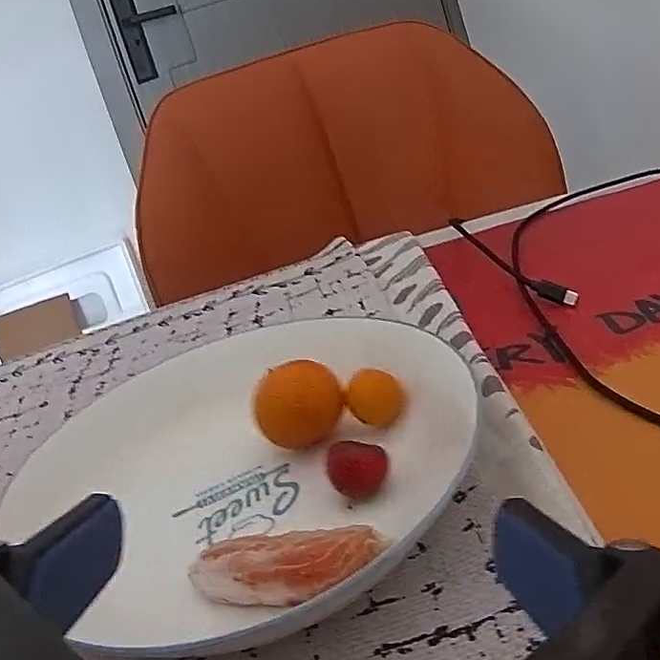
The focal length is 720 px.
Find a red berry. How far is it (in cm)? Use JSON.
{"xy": [357, 468], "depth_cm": 26.5}
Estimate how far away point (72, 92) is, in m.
1.615
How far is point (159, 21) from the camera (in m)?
1.568
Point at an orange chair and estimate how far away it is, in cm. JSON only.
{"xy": [340, 153], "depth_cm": 82.4}
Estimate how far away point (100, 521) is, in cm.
12.3
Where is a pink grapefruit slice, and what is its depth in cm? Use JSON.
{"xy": [289, 564], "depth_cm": 22.8}
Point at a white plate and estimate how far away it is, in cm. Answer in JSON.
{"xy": [111, 430], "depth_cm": 34.3}
